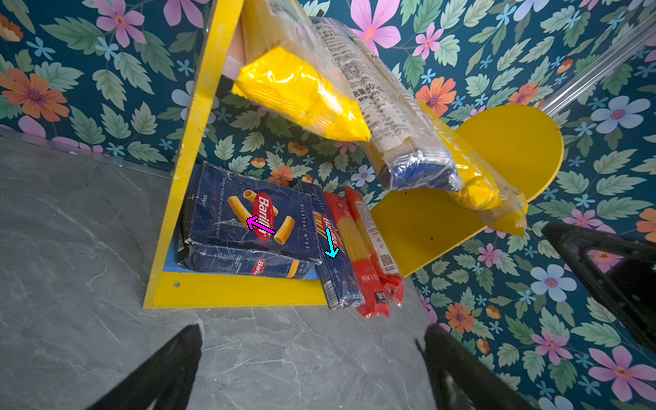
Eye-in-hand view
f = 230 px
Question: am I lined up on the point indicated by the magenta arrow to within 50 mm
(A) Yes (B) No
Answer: B

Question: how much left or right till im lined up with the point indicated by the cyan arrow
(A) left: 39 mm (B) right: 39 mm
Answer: B

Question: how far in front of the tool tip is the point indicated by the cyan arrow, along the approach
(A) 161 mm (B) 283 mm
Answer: B

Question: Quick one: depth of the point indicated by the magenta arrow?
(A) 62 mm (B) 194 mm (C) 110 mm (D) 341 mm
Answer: D

